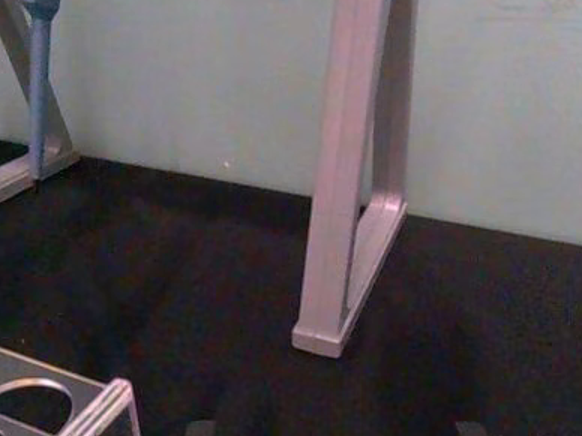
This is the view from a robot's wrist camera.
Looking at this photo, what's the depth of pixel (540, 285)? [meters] 0.349 m.
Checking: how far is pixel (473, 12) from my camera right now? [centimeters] 36.8 cm.
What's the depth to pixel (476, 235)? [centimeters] 40.2 cm.
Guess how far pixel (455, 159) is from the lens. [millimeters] 408 mm.
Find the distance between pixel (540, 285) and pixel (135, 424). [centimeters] 25.7 cm.
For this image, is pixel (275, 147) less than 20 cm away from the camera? No.
